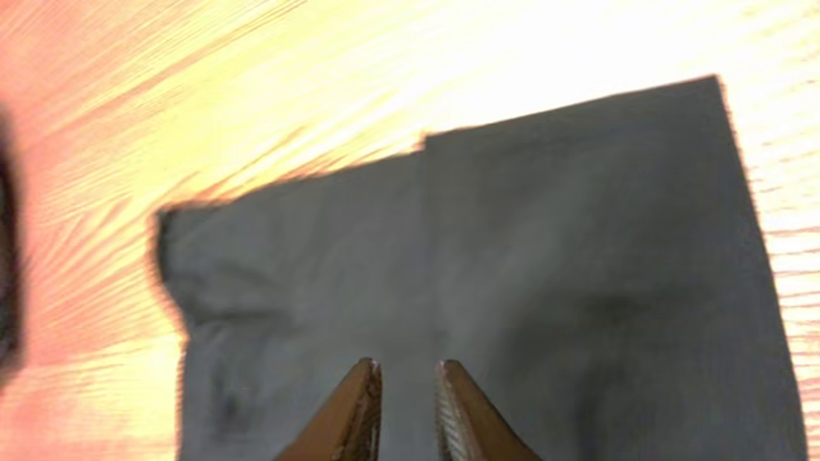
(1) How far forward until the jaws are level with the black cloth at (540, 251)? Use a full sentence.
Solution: The black cloth at (540, 251) lies ahead of the gripper tips, along the gripper axis, by 12.1 cm.
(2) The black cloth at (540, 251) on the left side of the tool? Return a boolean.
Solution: false
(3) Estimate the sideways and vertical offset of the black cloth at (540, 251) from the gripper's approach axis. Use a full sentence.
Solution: It's 6.9 cm to the right and 3.0 cm down in the gripper's frame.
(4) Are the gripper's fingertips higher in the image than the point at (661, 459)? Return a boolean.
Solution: True.
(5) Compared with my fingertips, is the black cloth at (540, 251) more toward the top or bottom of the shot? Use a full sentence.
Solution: The black cloth at (540, 251) is closer to the top edge than the fingertips.
